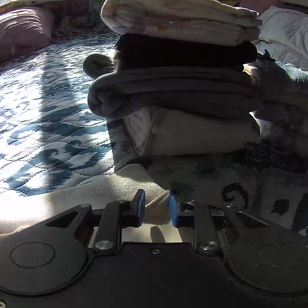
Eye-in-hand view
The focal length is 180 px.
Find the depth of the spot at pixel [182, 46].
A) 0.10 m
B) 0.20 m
B
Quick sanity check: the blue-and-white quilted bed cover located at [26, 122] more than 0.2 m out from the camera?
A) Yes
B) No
A
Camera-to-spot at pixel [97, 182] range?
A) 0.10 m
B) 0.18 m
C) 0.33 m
B
